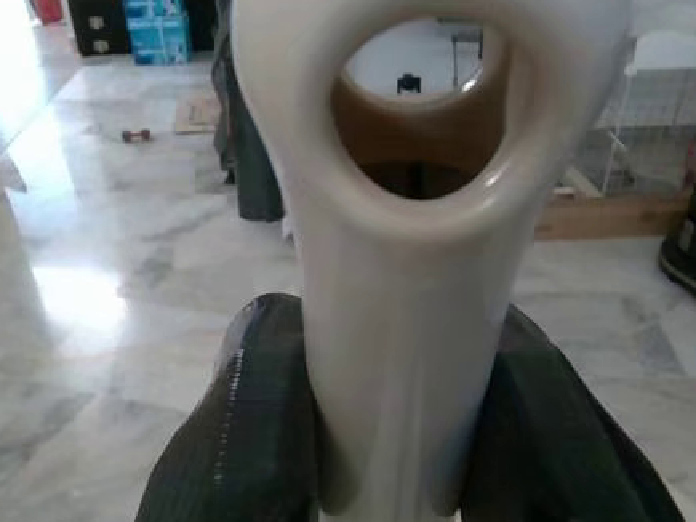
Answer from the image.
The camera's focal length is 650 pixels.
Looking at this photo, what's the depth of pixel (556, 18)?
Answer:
From where the picture was taken, pixel (556, 18) is about 6.8 cm away.
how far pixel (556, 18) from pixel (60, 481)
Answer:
In the real scene, pixel (556, 18) and pixel (60, 481) are separated by 116.6 cm, point to point.
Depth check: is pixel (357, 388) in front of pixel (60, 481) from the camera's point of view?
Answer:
yes
